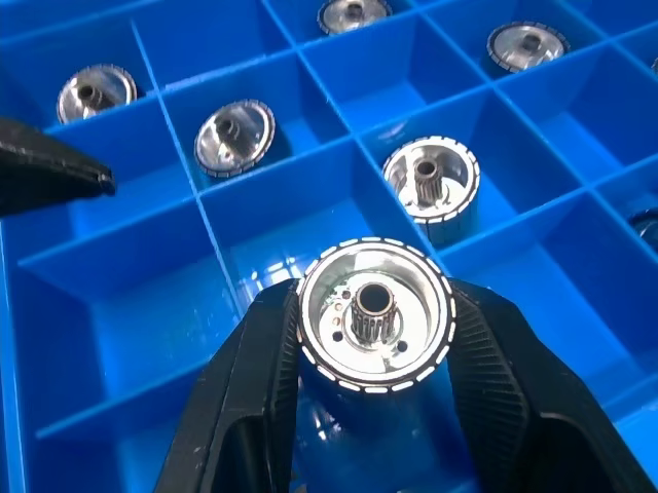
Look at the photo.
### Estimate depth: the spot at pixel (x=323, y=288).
The spot at pixel (x=323, y=288) appears at a camera distance of 0.096 meters.

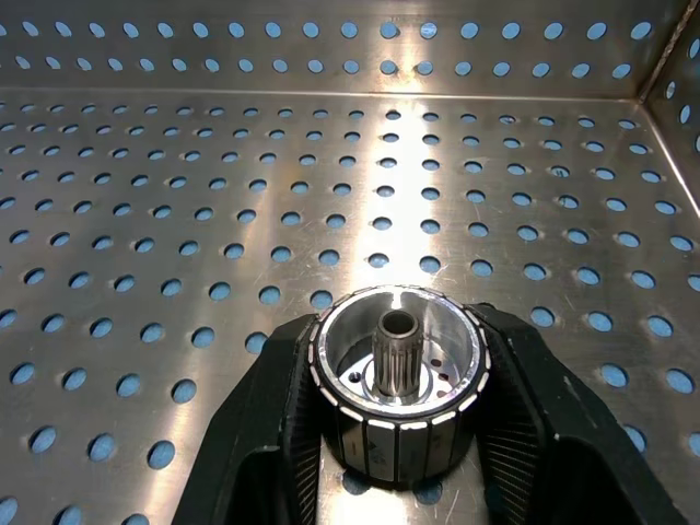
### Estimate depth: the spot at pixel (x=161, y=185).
The spot at pixel (x=161, y=185) appears at a camera distance of 0.168 meters.

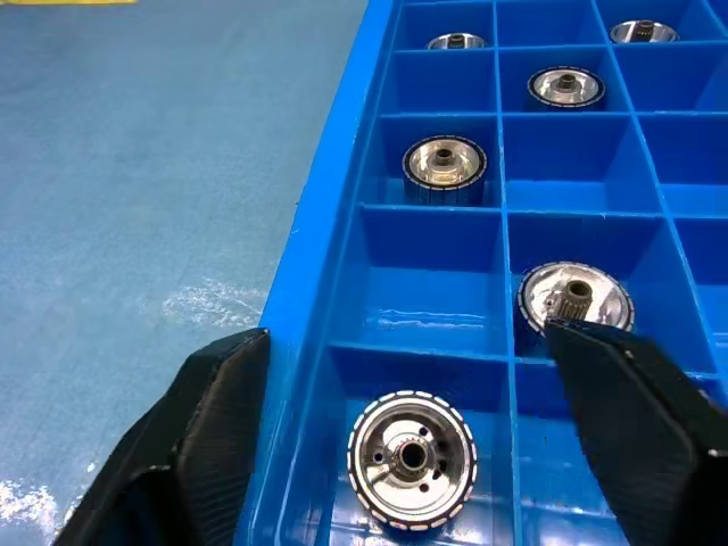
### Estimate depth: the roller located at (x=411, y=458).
The roller located at (x=411, y=458) appears at a camera distance of 0.124 meters.

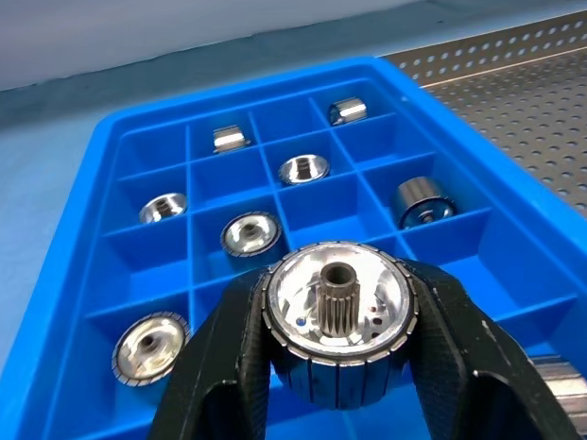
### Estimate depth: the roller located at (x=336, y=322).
The roller located at (x=336, y=322) appears at a camera distance of 0.078 meters.

